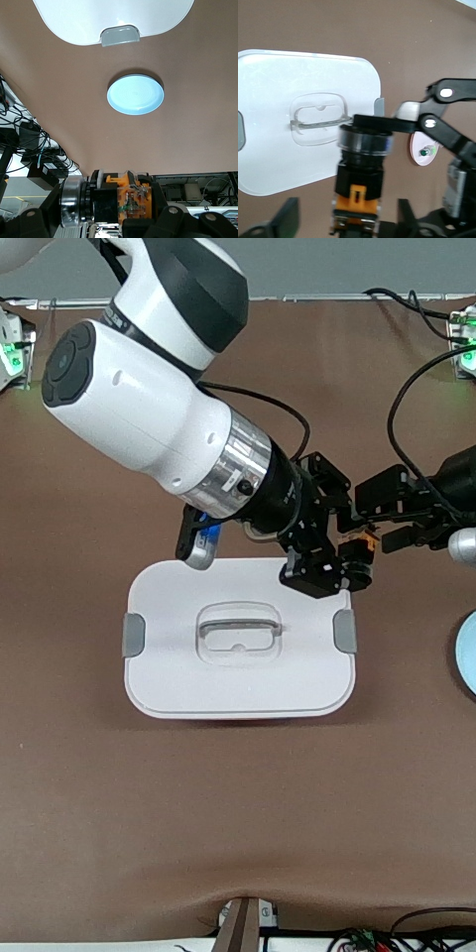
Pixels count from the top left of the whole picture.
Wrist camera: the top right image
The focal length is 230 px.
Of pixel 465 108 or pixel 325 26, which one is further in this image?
pixel 465 108

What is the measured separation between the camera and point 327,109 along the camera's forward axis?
442 millimetres

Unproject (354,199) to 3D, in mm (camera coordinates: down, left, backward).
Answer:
(54, 2, -149)

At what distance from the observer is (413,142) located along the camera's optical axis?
85.4 centimetres

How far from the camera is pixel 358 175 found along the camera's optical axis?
14.8 centimetres

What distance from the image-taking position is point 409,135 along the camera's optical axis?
860mm

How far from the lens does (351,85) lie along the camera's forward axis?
47.4cm

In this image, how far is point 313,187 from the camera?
1.992ft

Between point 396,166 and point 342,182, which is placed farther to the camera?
point 396,166

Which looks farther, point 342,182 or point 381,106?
point 381,106

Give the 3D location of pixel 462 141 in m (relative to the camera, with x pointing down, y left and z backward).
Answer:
(0.015, -0.072, -0.153)

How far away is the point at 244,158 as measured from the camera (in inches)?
13.78

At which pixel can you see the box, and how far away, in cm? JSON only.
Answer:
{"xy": [271, 120], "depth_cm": 37.4}

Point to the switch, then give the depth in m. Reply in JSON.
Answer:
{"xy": [358, 185], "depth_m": 0.149}

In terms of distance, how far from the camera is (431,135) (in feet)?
0.524

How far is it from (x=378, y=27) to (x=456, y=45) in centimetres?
49.0

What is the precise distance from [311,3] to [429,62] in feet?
1.706

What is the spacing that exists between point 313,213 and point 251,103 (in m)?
0.386

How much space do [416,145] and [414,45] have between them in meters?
0.368
